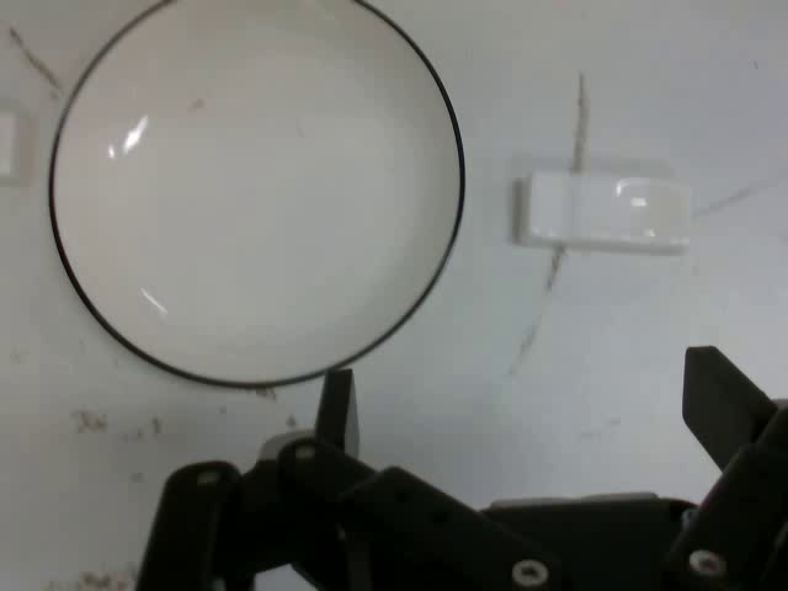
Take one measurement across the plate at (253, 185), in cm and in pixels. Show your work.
Actual size ≈ 20.4 cm
Edges: (51, 193), (463, 193)
Apparent size = 463 - 51 = 412 px
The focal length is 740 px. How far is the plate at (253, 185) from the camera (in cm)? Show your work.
Distance from the camera = focal length × actual size / apparent size = 740 × 20.4 / 412 = 36.6 cm
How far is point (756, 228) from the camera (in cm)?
38.6
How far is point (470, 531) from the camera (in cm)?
10.4
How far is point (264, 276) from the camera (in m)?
0.378
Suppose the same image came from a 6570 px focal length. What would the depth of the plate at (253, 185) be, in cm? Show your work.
Distance from the camera = focal length × actual size / apparent size = 6570 × 20.4 / 412 = 325.3 cm
